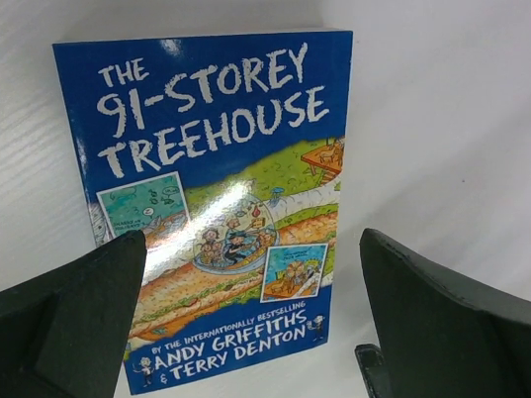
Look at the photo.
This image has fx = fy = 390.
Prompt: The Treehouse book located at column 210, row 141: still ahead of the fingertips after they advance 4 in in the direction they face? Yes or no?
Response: no

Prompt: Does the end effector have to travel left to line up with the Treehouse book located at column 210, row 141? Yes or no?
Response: yes

